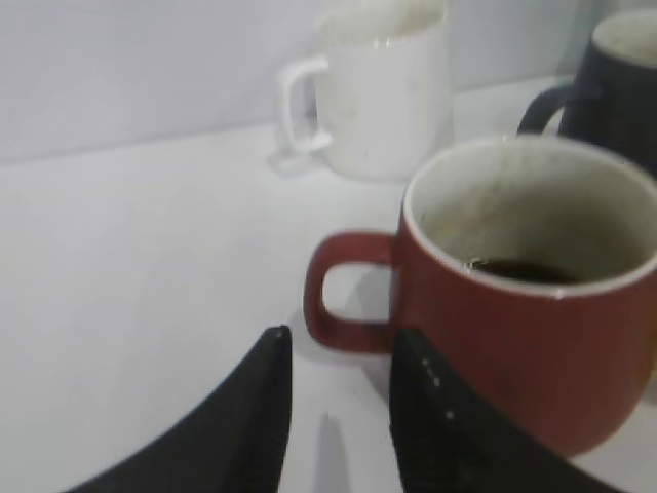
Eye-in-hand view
**which one is more distant the spot at (652,452) or the spot at (373,229)**
spot at (373,229)

**which one is more distant the red cup @ (514,350) or the spot at (437,379)**
red cup @ (514,350)

**which one is more distant the spot at (400,392) or the spot at (532,107)**
spot at (532,107)

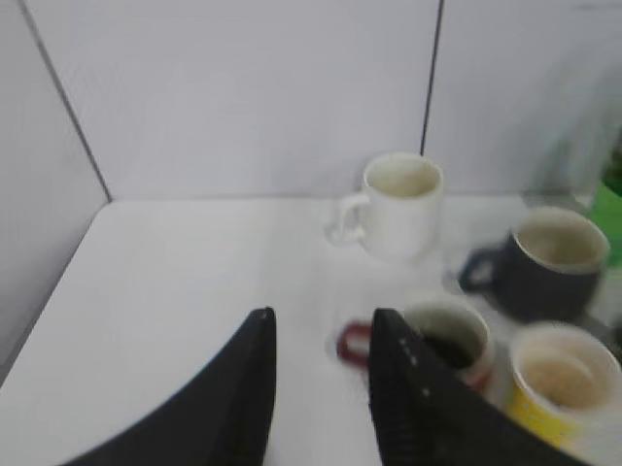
**which one is more distant the spot at (78,273) or the red cup @ (449,336)**
spot at (78,273)

**which one is more distant the spot at (256,333) or the spot at (244,91)**
spot at (244,91)

**which one is more distant the spot at (481,379) or the spot at (133,194)**
spot at (133,194)

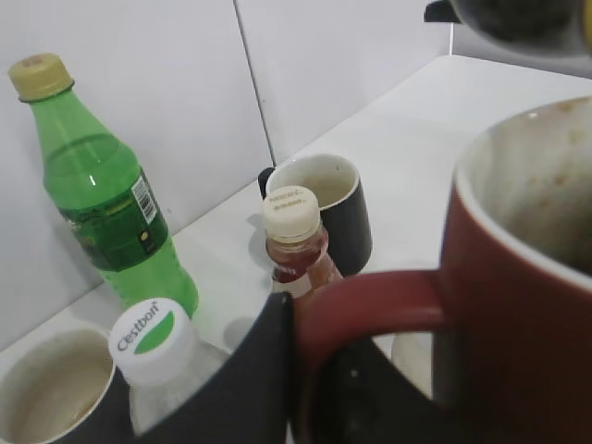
**which one is more distant the beige cap @ (292,214) or the handle @ (370,300)**
beige cap

**which one is more distant the spot at (70,78) or the spot at (566,374)**
spot at (70,78)

**which one is more distant the spot at (339,349) or the spot at (76,192)**
spot at (76,192)

